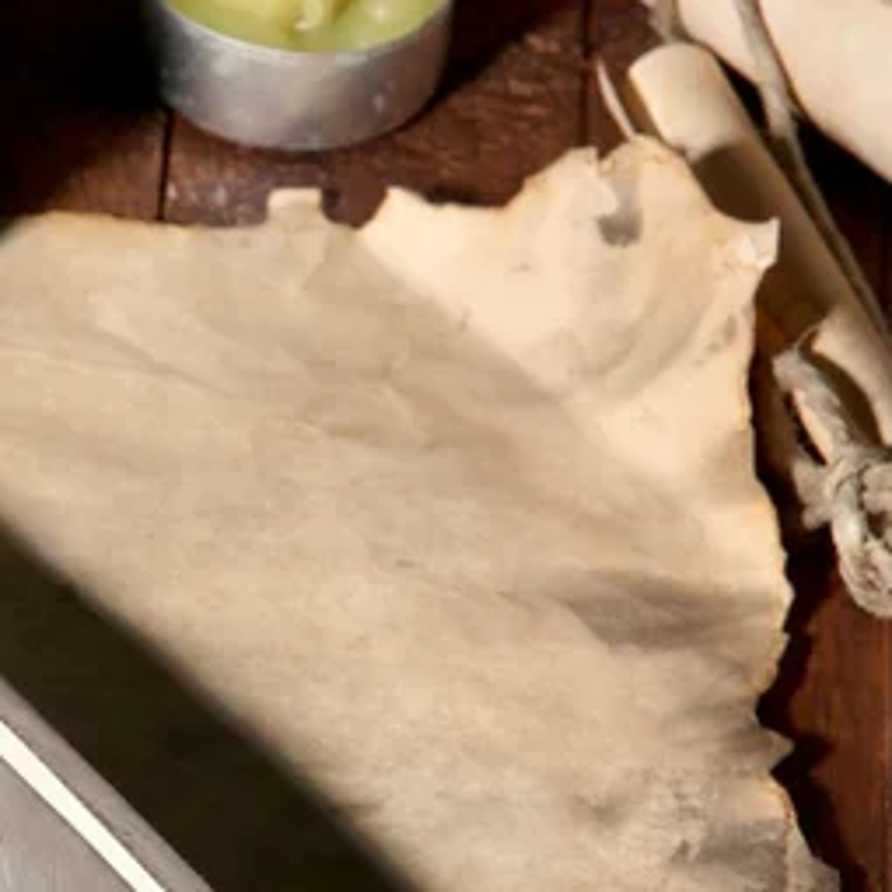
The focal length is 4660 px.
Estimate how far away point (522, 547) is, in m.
0.53
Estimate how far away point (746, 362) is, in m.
0.54
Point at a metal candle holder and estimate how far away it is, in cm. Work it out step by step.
Pixel: (295, 78)
Edge pixels: (159, 78), (442, 71)
Apparent span = √((442 - 159)² + (78 - 71)²) = 283 px
Real span ≈ 3.5 cm
Depth = focal length × real span / apparent span = 4660 × 3.5 / 283 = 57.6 cm
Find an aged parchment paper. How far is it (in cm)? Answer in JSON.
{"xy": [355, 764], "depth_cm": 50.7}
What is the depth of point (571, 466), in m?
0.54
